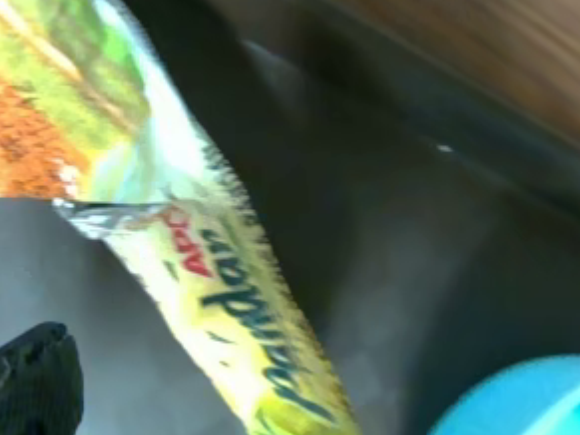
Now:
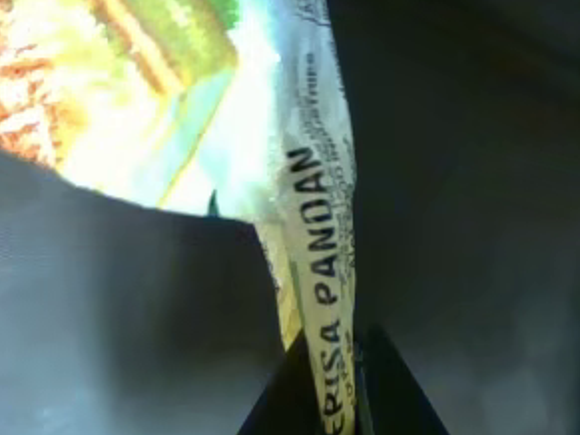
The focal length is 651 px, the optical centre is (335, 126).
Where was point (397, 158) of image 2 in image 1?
[265, 187]
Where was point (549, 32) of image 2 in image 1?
[386, 91]
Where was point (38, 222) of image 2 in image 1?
out of view
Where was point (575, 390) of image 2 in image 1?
[402, 367]
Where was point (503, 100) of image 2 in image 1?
[350, 142]
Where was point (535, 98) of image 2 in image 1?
[375, 141]
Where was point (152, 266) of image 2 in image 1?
[65, 271]
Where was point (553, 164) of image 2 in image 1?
[388, 192]
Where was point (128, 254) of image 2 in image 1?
[46, 261]
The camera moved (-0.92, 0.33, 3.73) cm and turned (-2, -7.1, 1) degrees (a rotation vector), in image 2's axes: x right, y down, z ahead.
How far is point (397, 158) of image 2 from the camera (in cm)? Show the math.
Match in image 1: (265, 187)
Lens distortion: small
With the camera's turn undone = (265, 187) rotated by (2, 7.1, -1) degrees = (347, 164)
Disparity in x = 347 - 397 = -50 px
Pixels from centre = 347 - 335 = 12 px
Depth = (focal length × move right - pixels from centre × move ahead) / disparity = (651 × (-0.92) - 12 × 3.73) / (-50) = (-598.92 - 44.76) / (-50) = -643.68 / (-50) = 12.9 cm
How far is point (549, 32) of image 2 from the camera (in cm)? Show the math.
Match in image 1: (386, 91)
Lens distortion: small
With the camera's turn undone = (386, 91) rotated by (2, 7.1, -1) degrees = (468, 66)
Disparity in x = 468 - 549 = -81 px
Pixels from centre = 468 - 335 = 133 px
Depth = (focal length × move right - pixels from centre × move ahead) / disparity = (651 × (-0.92) - 133 × 3.73) / (-81) = (-598.92 - 496.09) / (-81) = -1095.01 / (-81) = 13.5 cm
